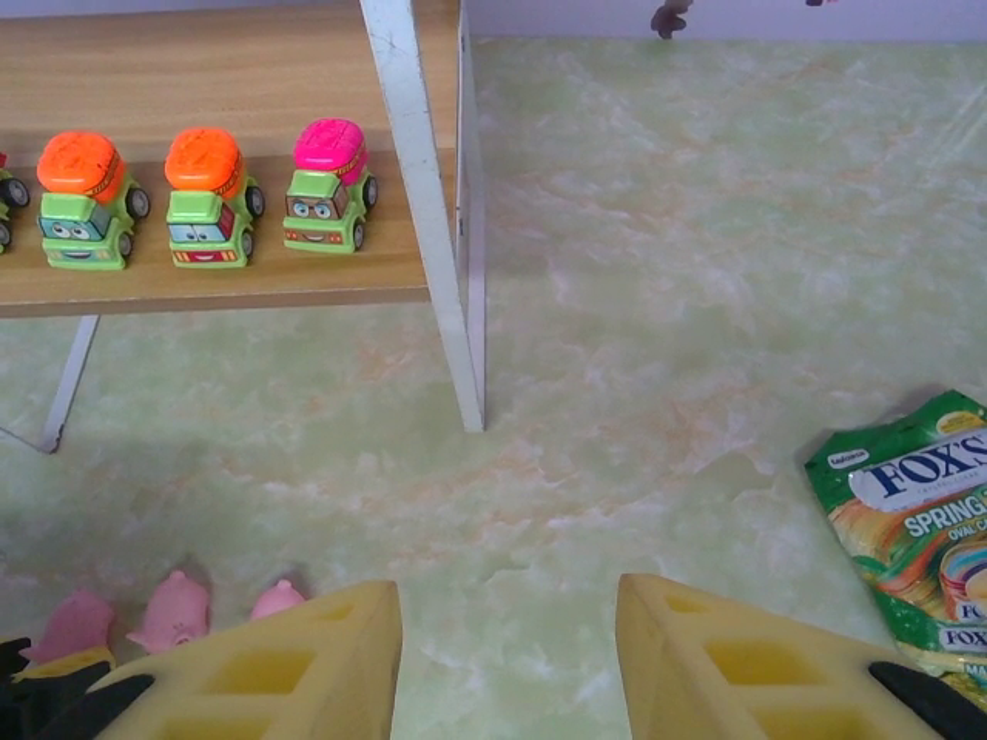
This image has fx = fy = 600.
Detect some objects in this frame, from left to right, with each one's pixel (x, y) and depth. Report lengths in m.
green toy truck: [91, 205], 0.236 m
pink pig toy: [178, 611], 0.320 m
green toy truck: [215, 205], 0.231 m
wooden shelf: [261, 74], 0.308 m
green toy truck: [332, 191], 0.231 m
green Fox's snack bag: [906, 497], 0.340 m

